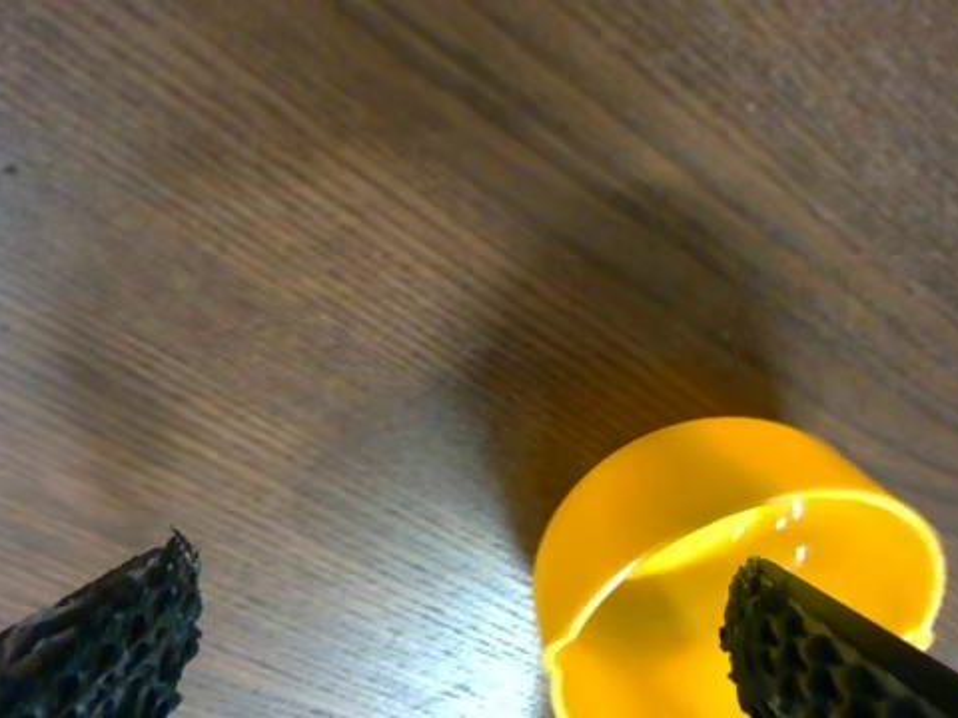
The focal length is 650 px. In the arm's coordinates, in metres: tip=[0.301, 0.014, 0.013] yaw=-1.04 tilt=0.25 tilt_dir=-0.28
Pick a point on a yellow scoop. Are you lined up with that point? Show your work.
Yellow scoop: at (727, 489)
Where the gripper would land: (443, 502)
Error right in the image: about 0.034 m
Error up in the image: about 0.017 m
Image right, in the arm's axes = (cos(yaw), sin(yaw)) = (cos(-1.04), sin(-1.04)) = (0.506, -0.862)
Image up, in the arm's axes = (-sin(yaw), cos(yaw)) = (0.862, 0.506)
Move = error right * image right + error up * image up = 0.034 * (0.506, -0.862) + 0.017 * (0.862, 0.506) = (0.032, -0.021) m
New position = tip + move = (0.301, 0.014) + (0.032, -0.021) = (0.333, -0.007) m
Length of the move = sqrt(0.032^2 + (-0.021)^2) = 0.038 m
Lined up (within 0.02 m)? 0.038 >= 0.02, so no
